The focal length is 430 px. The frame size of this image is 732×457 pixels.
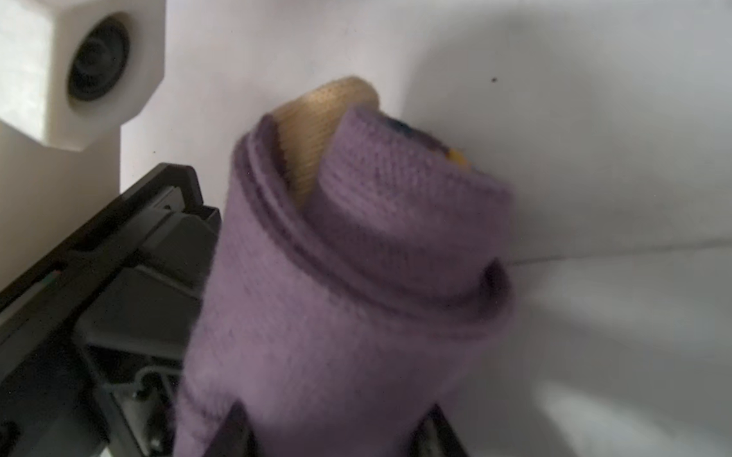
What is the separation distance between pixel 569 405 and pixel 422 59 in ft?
0.273

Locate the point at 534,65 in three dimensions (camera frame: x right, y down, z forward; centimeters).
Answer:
(3.6, -3.4, 9.4)

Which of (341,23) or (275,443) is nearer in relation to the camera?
(275,443)

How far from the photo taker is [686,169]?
0.077m

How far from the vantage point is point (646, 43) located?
0.260ft

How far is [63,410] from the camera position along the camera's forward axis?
10.5 centimetres

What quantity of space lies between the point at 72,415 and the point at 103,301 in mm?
30

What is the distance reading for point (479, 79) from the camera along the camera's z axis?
10.4 centimetres

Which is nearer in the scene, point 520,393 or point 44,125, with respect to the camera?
point 44,125

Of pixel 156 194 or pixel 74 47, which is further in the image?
pixel 156 194

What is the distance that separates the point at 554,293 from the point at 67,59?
0.104 meters

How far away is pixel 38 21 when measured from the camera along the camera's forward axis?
0.061 metres

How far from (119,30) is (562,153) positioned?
0.308 ft

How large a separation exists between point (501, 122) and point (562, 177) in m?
0.018

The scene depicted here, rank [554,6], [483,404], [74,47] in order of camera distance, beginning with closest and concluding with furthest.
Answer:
1. [74,47]
2. [554,6]
3. [483,404]

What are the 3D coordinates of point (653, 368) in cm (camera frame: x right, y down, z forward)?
(5.1, 2.3, 8.6)

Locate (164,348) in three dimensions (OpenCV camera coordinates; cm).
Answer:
(-4.8, 2.6, 10.3)

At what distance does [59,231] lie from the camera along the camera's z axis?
117mm

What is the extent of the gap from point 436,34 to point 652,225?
0.065 metres

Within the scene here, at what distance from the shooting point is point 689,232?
7.9 centimetres

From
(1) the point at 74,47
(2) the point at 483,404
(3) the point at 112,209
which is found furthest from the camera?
(3) the point at 112,209

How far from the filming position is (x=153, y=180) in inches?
5.79

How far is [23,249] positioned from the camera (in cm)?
10.6
